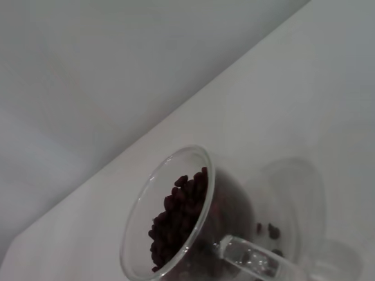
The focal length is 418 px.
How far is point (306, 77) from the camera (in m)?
0.321
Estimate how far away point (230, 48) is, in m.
0.445
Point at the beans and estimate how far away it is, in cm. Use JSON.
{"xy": [180, 215], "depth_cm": 25.9}
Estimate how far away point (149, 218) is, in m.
0.270
